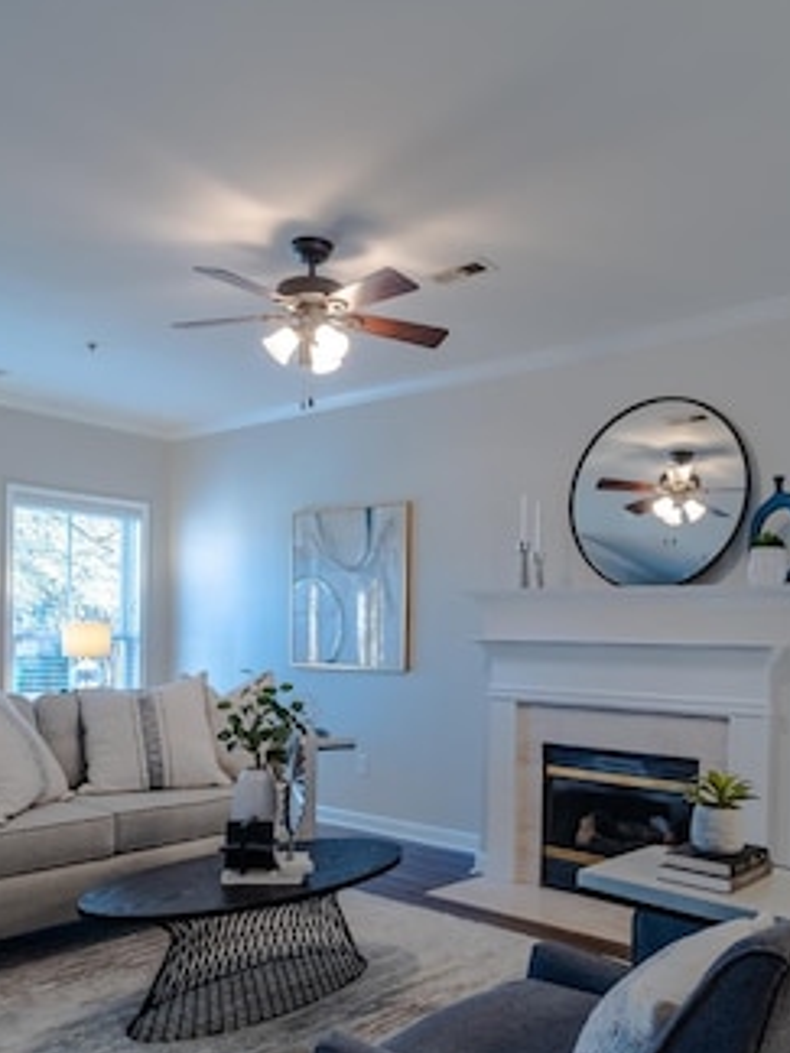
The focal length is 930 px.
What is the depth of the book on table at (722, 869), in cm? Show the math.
Edge pixels: (658, 867), (773, 867)
Actual size ~ 30.5 cm
Apparent size = 773 - 658 = 115 px
Depth = focal length * actual size / apparent size = 930 * 30.5 / 115 = 246.7 cm
